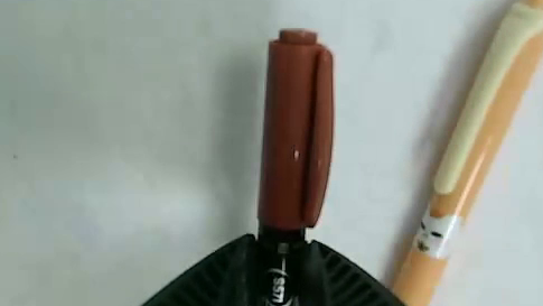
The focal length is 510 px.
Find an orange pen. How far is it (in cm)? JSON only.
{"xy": [483, 126], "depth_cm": 14.5}
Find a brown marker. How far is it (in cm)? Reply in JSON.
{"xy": [292, 135], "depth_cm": 11.7}
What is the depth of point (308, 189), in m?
0.121
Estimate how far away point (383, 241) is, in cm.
16.3
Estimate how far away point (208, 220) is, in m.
0.156
